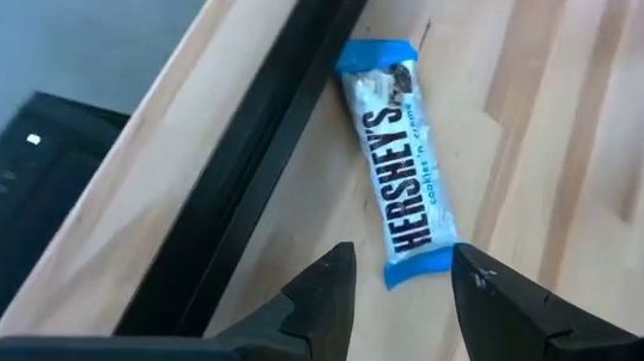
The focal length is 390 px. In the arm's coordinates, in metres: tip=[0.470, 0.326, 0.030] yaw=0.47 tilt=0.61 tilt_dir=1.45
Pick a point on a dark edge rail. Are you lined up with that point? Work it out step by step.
Dark edge rail: at (174, 301)
Going straight down, the gripper lands at: (364, 261)
Error right in the picture ≈ -0.061 m
Error up in the picture ≈ -0.009 m
Picture right, in the arm's axes = (cos(yaw), sin(yaw)) = (cos(0.47), sin(0.47)) = (0.892, 0.453)
Picture up, in the arm's axes = (-sin(yaw), cos(yaw)) = (-0.453, 0.892)
Move = error right · picture right + error up · picture up = -0.061 · (0.892, 0.453) + (-0.009) · (-0.453, 0.892) = (-0.050, -0.036) m
Target = tip + move = (0.470, 0.326) + (-0.050, -0.036) = (0.420, 0.290) m
Length of the move = √((-0.050)² + (-0.036)²) = 0.062 m
Lined up (within 0.02 m)? 0.062 ≥ 0.02, so no
